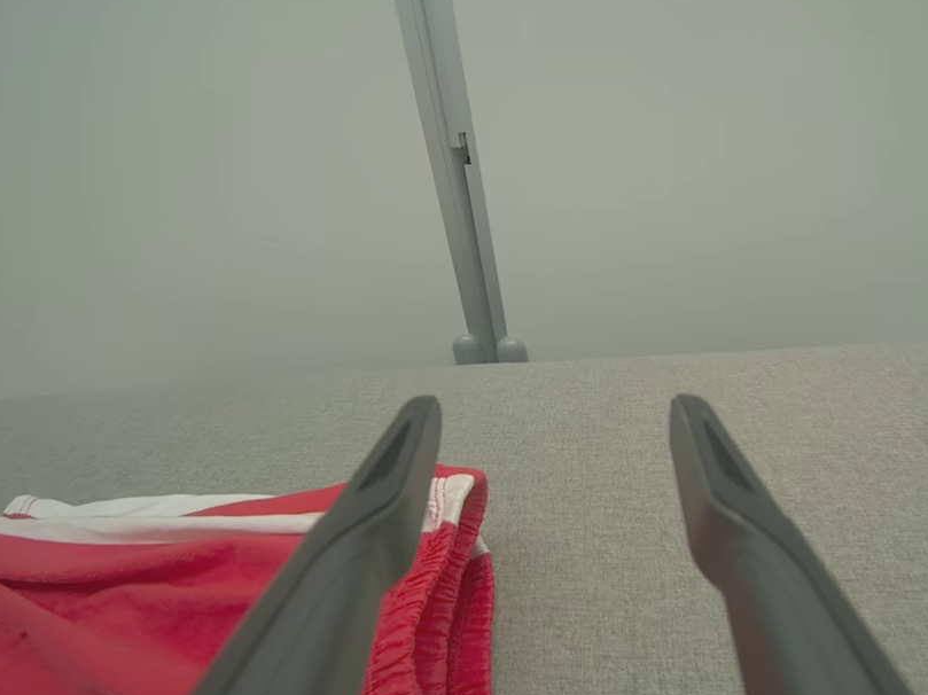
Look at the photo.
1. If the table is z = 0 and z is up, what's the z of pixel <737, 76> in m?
0.183 m
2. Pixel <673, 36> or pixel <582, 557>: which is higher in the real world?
pixel <673, 36>
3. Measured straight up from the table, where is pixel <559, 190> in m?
0.076 m
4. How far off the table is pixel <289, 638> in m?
0.153 m
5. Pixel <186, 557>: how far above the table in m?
0.033 m
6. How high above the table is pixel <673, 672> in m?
0.000 m
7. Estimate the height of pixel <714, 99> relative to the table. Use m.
0.162 m
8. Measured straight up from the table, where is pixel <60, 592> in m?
0.016 m
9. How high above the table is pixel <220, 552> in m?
0.035 m
